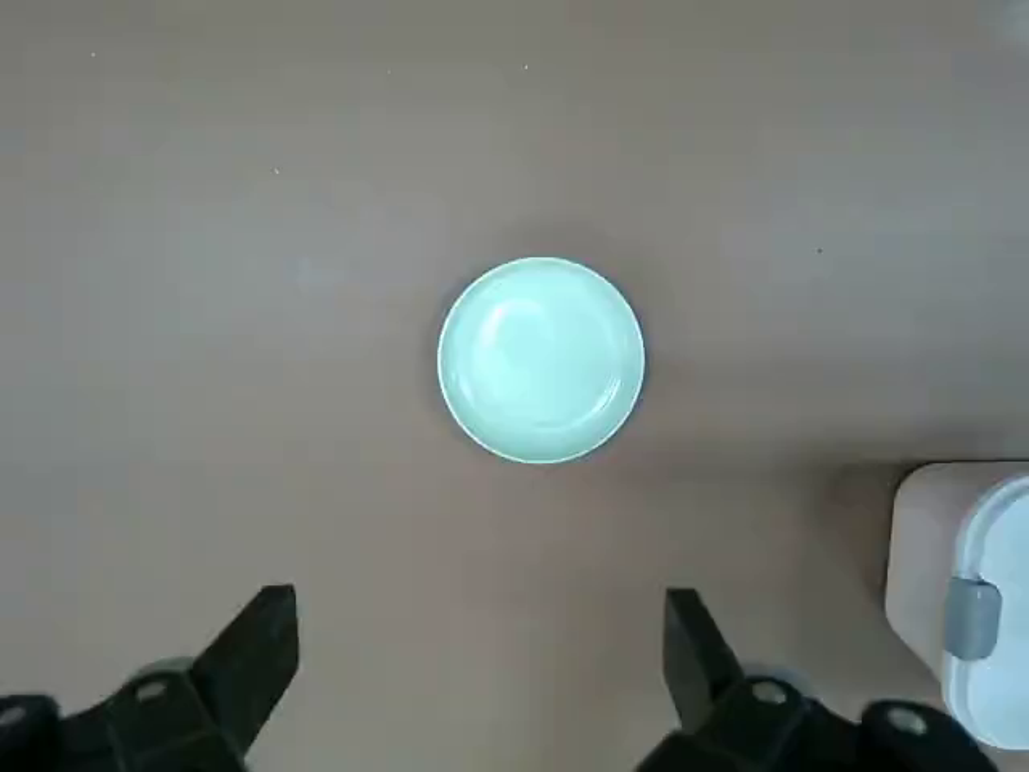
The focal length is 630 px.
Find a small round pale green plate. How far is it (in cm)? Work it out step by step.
Pixel: (541, 362)
Opposite edges: (438, 360), (643, 360)
Size in pixels = 643 - 438 = 205 px
Actual size ≈ 20.0 cm
Distance from the camera = focal length · actual size / size in pixels = 630 · 20.0 / 205 = 61.5 cm
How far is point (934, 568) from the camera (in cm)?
54.8
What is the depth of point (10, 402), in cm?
62.8
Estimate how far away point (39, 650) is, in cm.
66.0
